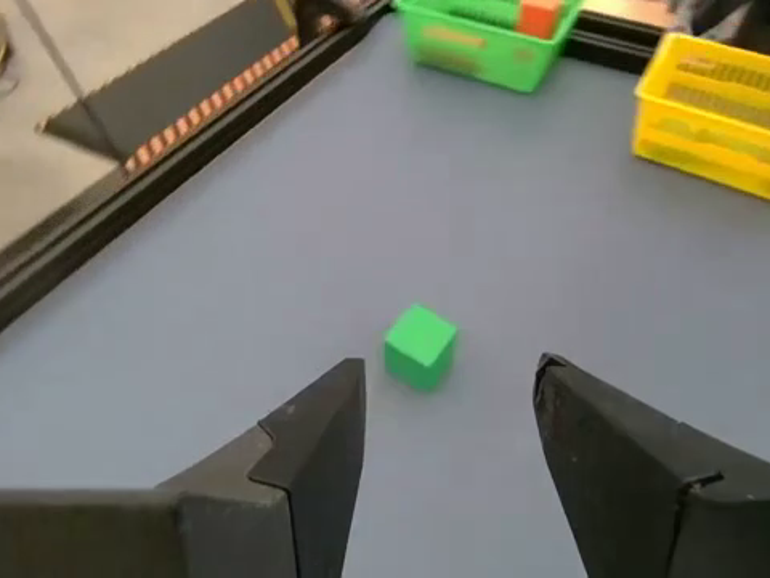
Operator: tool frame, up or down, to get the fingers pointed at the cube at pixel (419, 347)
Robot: Down
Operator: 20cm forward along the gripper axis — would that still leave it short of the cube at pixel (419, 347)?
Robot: No
